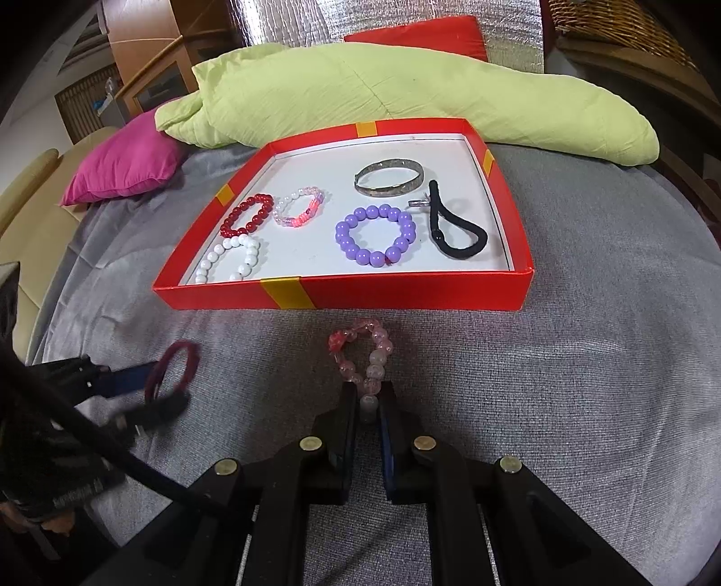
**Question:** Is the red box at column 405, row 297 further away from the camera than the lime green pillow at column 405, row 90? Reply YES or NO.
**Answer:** NO.

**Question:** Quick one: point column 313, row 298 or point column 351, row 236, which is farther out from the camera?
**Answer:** point column 351, row 236

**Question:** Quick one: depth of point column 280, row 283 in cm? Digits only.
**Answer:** 14.3

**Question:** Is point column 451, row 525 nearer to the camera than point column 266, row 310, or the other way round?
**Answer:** point column 451, row 525

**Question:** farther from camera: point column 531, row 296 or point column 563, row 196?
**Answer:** point column 563, row 196

